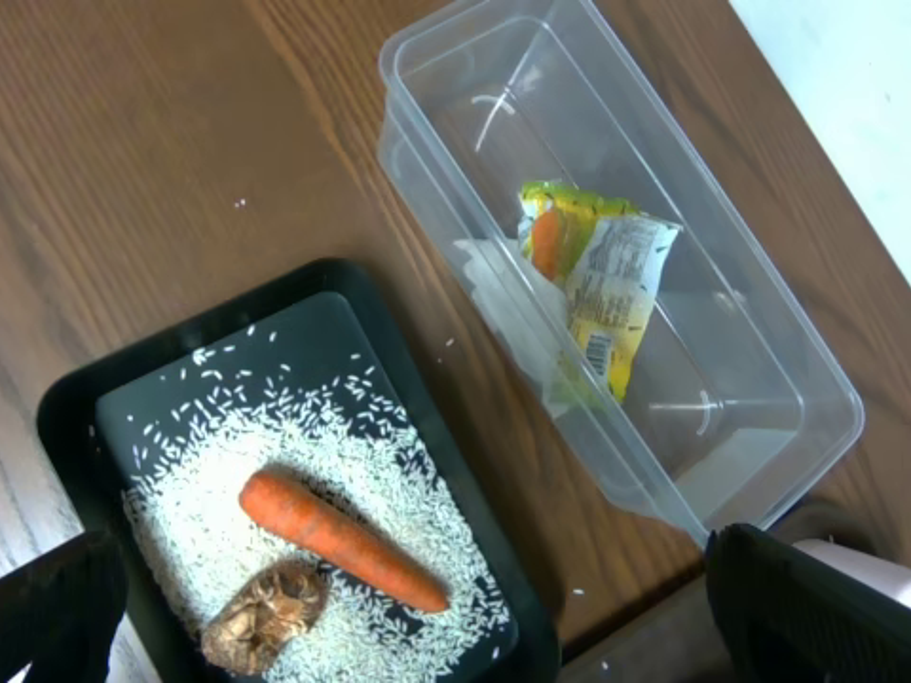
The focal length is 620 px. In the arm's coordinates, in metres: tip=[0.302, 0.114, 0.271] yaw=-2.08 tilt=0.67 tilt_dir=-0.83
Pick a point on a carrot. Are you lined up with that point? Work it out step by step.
Carrot: at (281, 503)
Spot straight below the gripper: (298, 477)
Gap right in the image ≈ -0.010 m
Gap up in the image ≈ -0.013 m
Image right, in the arm's axes = (cos(yaw), sin(yaw)) = (cos(-2.08), sin(-2.08)) = (-0.487, -0.873)
Image up, in the arm's axes = (-sin(yaw), cos(yaw)) = (0.873, -0.487)
Move = gap right × image right + gap up × image up = -0.010 × (-0.487, -0.873) + (-0.013) × (0.873, -0.487) = (-0.006, 0.015) m
Target = tip + move = (0.302, 0.114) + (-0.006, 0.015) = (0.296, 0.129) m
Length of the move = √((-0.006)² + 0.015²) = 0.016 m
Lined up (within 0.02 m)? 0.016 < 0.02, so yes
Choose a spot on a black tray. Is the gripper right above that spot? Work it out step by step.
Black tray: at (92, 473)
Spot straight below the gripper: (298, 477)
Gap right in the image ≈ -0.112 m
Gap up in the image ≈ 0.002 m
Image right, in the arm's axes = (cos(yaw), sin(yaw)) = (cos(-2.08), sin(-2.08)) = (-0.487, -0.873)
Image up, in the arm's axes = (-sin(yaw), cos(yaw)) = (0.873, -0.487)
Move = gap right × image right + gap up × image up = -0.112 × (-0.487, -0.873) + 0.002 × (0.873, -0.487) = (0.056, 0.097) m
Target = tip + move = (0.302, 0.114) + (0.056, 0.097) = (0.358, 0.211) m
Length of the move = √(0.056² + 0.097²) = 0.112 m
Lined up (within 0.02 m)? 0.112 ≥ 0.02, so no
